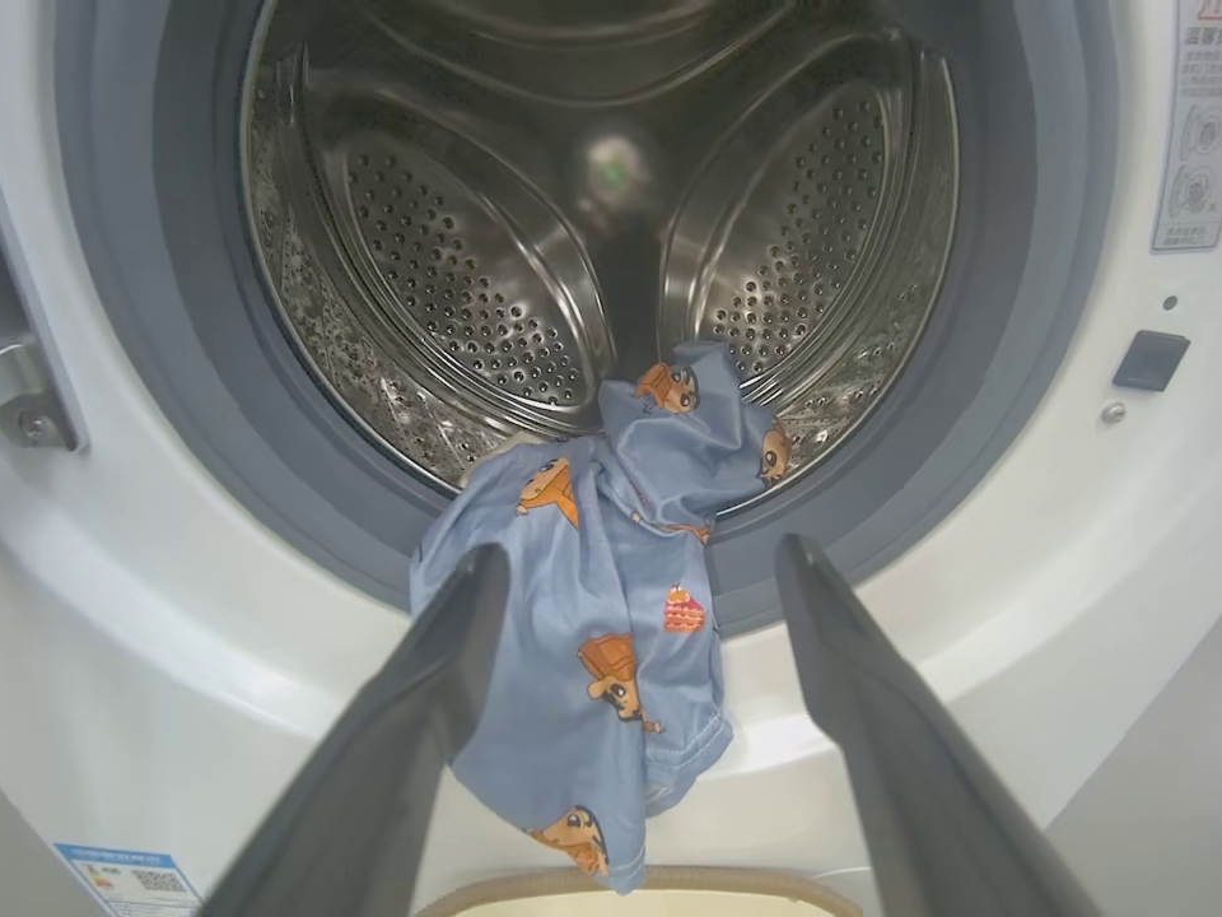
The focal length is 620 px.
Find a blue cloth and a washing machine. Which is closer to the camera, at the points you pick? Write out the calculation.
Blue cloth: at (600, 736), depth ≈ 29.3 cm
Washing machine: at (197, 250), depth ≈ 20.4 cm
Comparison: 20.4 < 29.3
Closer: washing machine
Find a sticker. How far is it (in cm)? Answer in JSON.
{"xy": [1216, 91], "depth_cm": 18.4}
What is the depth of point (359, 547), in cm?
25.6
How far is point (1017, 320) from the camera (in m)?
0.220
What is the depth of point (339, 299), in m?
0.521
